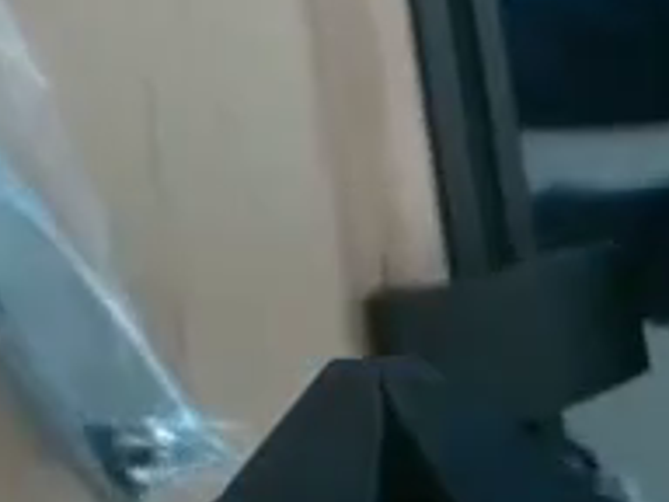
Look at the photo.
Could you estimate how far the point at [458, 137] is from the camera? (in millimetres)
Answer:
196
Need depth of the point at [391, 472] from the camera. (in millimetres)
Answer:
86
Estimate how far the point at [343, 95] lies from the point at [458, 137] in the physical scene. (in millimetres)
Answer:
24
How far does the camera sit from the point at [465, 263]? (in millimetres)
Answer:
194
how far away is the point at [343, 95] from the camera in this shot
(in millimetres)
Answer:
183
How far is it from the point at [391, 472] over to the point at [465, 263]? (in millimetres)
Answer:
110
depth of the point at [482, 78]
(in millimetres)
Answer:
200
